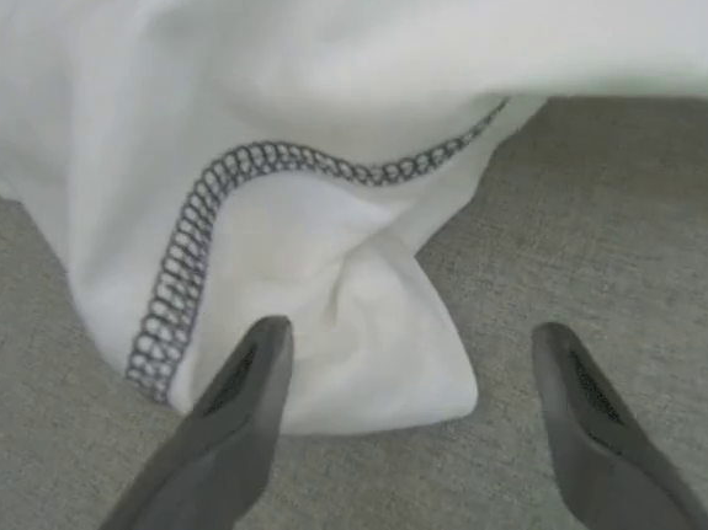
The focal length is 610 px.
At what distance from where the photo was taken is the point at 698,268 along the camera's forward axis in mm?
122

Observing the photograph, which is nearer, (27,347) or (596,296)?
(596,296)

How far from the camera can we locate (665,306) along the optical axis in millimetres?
119

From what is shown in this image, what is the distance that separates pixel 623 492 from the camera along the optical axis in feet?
0.244

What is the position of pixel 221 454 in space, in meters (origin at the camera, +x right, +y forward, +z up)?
(-0.017, 0.081, -0.025)

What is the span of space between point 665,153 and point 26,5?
0.525ft

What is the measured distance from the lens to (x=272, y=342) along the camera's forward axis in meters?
0.099

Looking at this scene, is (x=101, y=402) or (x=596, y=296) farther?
(x=101, y=402)

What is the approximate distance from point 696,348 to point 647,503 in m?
0.054

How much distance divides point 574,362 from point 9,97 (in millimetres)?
138

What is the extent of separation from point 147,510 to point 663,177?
12.5 cm

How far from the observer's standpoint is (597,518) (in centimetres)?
7.9

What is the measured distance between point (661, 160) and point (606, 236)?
0.083 feet

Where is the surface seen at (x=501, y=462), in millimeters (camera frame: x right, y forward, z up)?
(30, 119, -40)

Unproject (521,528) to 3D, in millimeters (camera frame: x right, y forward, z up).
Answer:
(32, 112, -50)

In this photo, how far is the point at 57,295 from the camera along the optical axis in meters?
0.183

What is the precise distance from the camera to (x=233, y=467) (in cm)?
8.2

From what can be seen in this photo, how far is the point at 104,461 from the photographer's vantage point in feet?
0.508

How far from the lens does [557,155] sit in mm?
147
